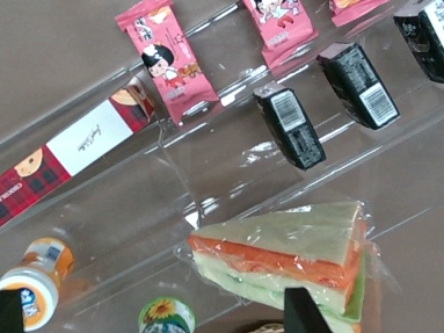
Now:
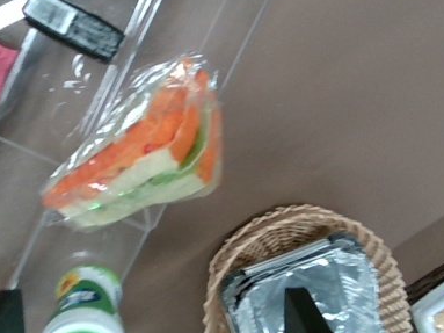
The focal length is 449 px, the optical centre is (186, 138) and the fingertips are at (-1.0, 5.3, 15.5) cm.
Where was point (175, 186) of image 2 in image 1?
[329, 321]
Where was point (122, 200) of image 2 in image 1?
[266, 290]
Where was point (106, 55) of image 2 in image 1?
[303, 164]
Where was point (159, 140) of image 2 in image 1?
[338, 283]
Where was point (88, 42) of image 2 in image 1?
[298, 147]
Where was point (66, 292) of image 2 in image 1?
[163, 318]
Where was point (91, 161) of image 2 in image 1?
[267, 252]
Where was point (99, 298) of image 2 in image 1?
out of view
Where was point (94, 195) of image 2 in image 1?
[244, 271]
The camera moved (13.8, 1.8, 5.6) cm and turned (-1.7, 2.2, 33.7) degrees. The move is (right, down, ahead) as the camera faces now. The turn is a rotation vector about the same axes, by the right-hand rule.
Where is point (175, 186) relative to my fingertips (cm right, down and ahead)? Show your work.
In image 1: (329, 321)
Lens distortion: small
Without the rotation = (329, 321) rotated by (1.7, -2.2, -33.7) degrees = (382, 202)
Disparity in x = 382 - 175 = 207 px
Pixels from centre = 382 - 186 = 196 px
Depth = (focal length · move right - pixels from centre · move ahead) / disparity = (449 · 13.8 - 196 · 5.6) / 207 = (6196.2 - 1097.6) / 207 = 5098.6 / 207 = 24.6 cm
Right of the camera = (x - centre x) · depth / focal length = (175 - 186) · 24.6 / 449 = -0.6 cm
Down from the camera = (y - centre y) · depth / focal length = (186 - 138) · 24.6 / 449 = 2.6 cm
From the fingertips = (right, down, depth) - fingertips = (-0.6, 2.6, 24.6) - (-1.0, 5.3, 15.5) = (0.4, -2.7, 9.1) cm
Would closing now pinch that exact spot? no
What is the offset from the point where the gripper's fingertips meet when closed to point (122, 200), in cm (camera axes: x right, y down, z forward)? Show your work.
In image 1: (266, 290)
Lens distortion: small
Without the rotation = (266, 290) rotated by (1.7, -2.2, -33.7) degrees = (314, 211)
Disparity in x = 314 - 122 = 192 px
Pixels from centre = 314 - 186 = 128 px
Depth = (focal length · move right - pixels from centre · move ahead) / disparity = (449 · 13.8 - 128 · 5.6) / 192 = (6196.2 - 716.8) / 192 = 5479.4 / 192 = 28.5 cm
Right of the camera = (x - centre x) · depth / focal length = (122 - 186) · 28.5 / 449 = -4.1 cm
Down from the camera = (y - centre y) · depth / focal length = (200 - 138) · 28.5 / 449 = 3.9 cm
From the fingertips = (right, down, depth) - fingertips = (-4.1, 3.9, 28.5) - (-1.0, 5.3, 15.5) = (-3.1, -1.4, 13.0) cm
Would closing now pinch that exact spot? no
